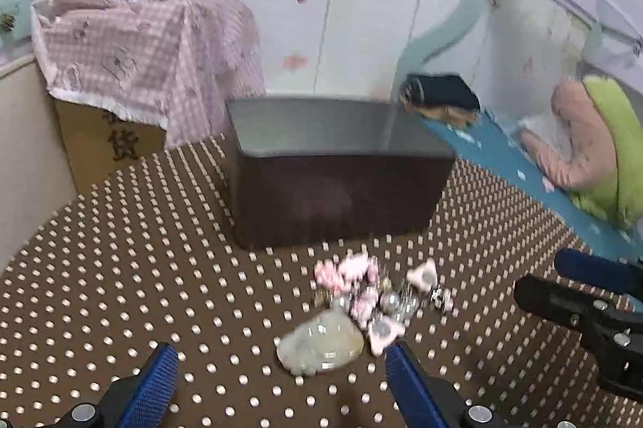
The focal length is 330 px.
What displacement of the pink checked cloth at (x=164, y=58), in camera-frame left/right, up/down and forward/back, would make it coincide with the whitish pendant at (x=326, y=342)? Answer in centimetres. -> 30 to the right / 51 down / 48 back
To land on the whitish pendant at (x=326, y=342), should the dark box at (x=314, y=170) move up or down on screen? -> down
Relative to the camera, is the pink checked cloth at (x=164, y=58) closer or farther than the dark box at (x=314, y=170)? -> farther
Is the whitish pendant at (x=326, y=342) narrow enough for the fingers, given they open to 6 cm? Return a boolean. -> true
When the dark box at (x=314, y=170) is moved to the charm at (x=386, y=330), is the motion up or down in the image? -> down
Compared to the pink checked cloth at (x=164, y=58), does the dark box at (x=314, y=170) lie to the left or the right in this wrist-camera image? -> right
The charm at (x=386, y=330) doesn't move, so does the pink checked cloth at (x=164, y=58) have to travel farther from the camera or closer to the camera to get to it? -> closer
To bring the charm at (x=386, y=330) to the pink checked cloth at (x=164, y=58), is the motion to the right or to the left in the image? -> left
